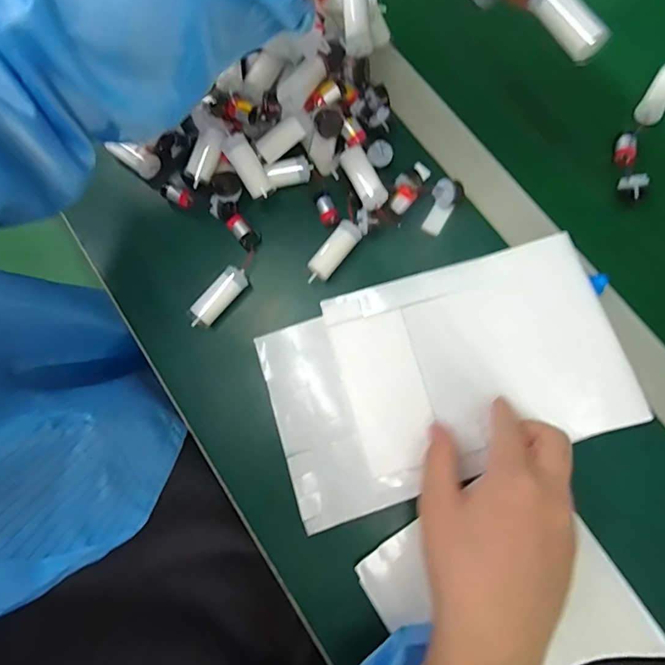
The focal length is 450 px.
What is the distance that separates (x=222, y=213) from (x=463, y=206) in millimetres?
200

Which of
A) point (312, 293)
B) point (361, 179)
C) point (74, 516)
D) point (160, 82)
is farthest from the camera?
point (312, 293)

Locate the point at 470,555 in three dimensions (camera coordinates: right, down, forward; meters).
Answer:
(0.074, 0.119, 0.249)

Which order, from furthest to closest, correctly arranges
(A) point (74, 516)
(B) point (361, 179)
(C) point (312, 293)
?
(C) point (312, 293) → (B) point (361, 179) → (A) point (74, 516)

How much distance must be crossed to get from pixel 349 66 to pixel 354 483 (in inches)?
12.91

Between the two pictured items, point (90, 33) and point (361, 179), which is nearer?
point (90, 33)

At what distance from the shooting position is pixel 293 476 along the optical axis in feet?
1.13

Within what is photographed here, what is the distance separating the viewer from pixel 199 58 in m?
0.25

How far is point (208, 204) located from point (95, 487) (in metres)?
0.23

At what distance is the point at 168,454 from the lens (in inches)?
12.02

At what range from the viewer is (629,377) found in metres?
0.33

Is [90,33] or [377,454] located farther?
[377,454]

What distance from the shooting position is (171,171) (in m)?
0.40

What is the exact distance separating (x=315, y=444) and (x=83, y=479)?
0.528 ft

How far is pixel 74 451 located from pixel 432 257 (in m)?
0.29

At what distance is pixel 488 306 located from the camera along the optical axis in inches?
14.07

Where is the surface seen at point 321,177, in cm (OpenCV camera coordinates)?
(-0.9, -13.4, 38.5)

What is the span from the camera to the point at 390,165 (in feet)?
1.24

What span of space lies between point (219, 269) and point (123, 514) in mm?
187

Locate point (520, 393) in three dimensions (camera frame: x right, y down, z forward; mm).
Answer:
(143, 46, 344)

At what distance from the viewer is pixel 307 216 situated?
386 mm

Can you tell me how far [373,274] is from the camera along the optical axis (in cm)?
38.4

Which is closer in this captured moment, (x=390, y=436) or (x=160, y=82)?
(x=160, y=82)
